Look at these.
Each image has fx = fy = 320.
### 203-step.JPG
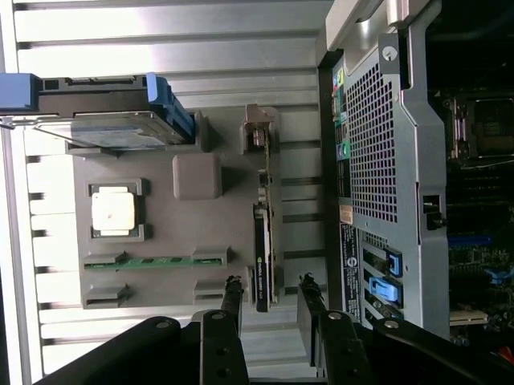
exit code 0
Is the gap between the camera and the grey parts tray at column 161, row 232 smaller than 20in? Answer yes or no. Yes
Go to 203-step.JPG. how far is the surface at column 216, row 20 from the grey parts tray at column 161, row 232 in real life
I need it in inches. 9in
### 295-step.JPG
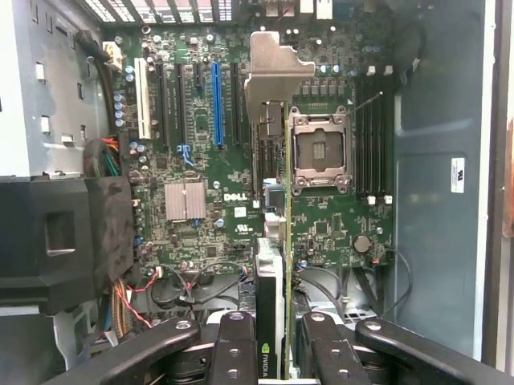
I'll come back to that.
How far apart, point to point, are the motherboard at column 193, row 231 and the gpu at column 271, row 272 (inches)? 10in
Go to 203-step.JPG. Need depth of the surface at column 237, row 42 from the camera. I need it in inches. 13in
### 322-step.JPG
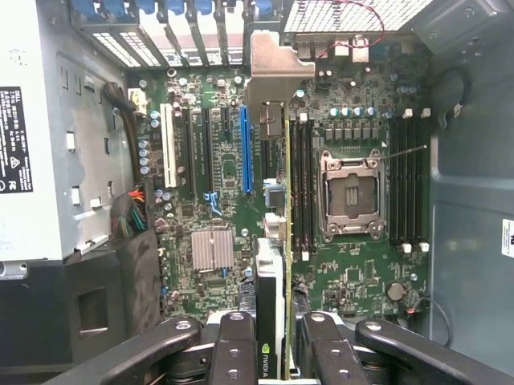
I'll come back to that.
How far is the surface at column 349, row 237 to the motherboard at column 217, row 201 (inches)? 6in
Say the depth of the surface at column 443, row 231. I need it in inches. 13in
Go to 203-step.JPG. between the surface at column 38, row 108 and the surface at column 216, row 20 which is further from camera The surface at column 216, row 20
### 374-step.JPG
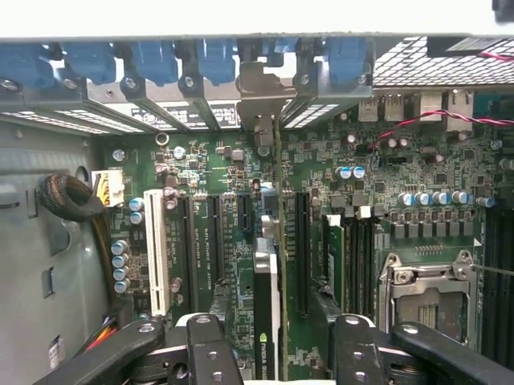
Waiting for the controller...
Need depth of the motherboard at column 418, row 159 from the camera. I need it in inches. 9in
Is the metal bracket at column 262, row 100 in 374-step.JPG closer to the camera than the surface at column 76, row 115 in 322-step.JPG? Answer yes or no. Yes
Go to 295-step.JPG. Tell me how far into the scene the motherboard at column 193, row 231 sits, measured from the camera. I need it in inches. 15in
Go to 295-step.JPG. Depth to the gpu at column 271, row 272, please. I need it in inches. 5in
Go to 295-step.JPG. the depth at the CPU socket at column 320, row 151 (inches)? 15in
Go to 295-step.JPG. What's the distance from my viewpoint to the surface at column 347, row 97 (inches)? 14in
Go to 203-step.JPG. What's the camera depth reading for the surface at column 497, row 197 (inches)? 13in
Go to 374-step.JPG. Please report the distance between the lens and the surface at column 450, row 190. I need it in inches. 9in
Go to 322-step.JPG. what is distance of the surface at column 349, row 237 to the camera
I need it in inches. 14in
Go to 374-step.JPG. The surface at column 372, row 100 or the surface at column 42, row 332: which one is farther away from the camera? The surface at column 372, row 100
